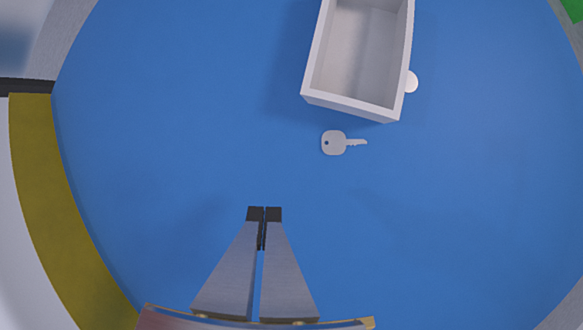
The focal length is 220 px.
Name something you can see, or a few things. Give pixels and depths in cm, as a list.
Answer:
- key (337, 142): 19.5 cm
- coin (411, 82): 17.4 cm
- tray (362, 47): 17.7 cm

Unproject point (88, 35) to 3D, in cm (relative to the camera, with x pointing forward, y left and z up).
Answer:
(25.9, 43.3, 28.0)

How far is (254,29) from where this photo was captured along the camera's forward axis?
0.197 m

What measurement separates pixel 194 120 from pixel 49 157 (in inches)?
19.12

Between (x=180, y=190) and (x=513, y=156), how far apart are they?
400 millimetres

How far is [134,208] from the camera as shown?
0.882 feet

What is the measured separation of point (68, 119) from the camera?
300mm

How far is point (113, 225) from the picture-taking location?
292mm

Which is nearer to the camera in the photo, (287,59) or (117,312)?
(287,59)

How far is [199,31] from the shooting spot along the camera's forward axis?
8.25 inches

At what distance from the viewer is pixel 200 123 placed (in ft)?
0.735

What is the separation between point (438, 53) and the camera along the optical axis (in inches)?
6.45

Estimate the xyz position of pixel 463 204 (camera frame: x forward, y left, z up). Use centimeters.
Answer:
(17.8, -18.1, -4.2)

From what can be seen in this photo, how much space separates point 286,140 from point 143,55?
0.242 meters

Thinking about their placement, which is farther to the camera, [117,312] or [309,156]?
[117,312]

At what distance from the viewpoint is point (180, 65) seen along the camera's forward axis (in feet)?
0.722

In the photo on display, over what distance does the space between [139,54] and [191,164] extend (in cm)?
19.1
